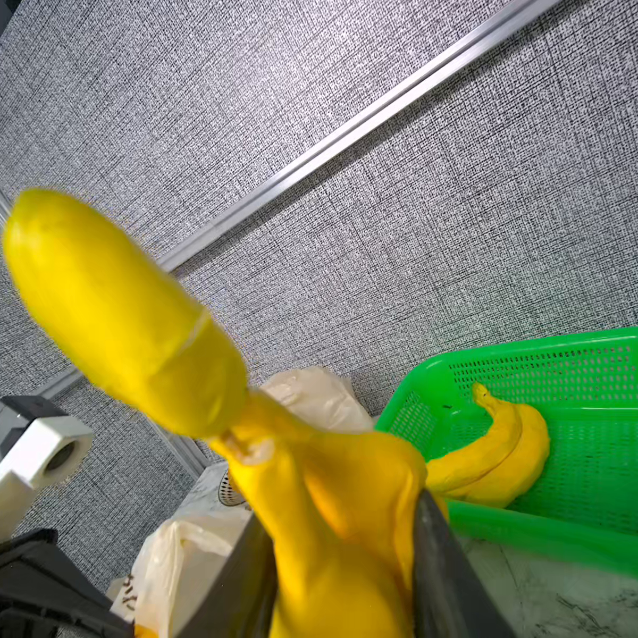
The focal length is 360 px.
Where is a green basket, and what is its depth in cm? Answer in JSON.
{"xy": [634, 503], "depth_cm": 36.7}
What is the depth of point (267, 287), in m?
0.746
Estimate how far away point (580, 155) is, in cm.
50.6
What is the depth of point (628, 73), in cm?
45.6
